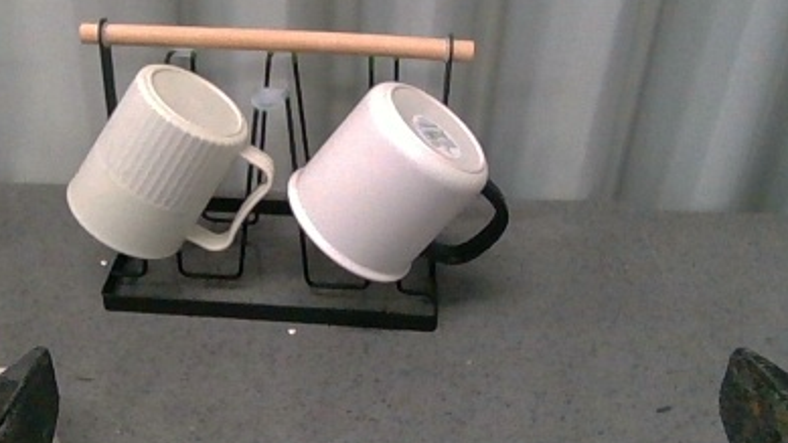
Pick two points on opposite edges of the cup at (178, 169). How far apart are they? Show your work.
True size ≈ 11.7 cm
Endpoints: (124, 254), (226, 95)
Apparent size = √((226 - 124)² + (254 - 95)²) = 189 px
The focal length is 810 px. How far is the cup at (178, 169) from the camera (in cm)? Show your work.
Depth = focal length × true size / apparent size = 810 × 11.7 / 189 = 50.1 cm
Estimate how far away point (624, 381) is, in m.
0.496
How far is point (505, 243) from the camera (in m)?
0.634
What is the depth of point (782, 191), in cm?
70.0
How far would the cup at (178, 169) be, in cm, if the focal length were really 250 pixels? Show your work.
Depth = focal length × true size / apparent size = 250 × 11.7 / 189 = 15.5 cm
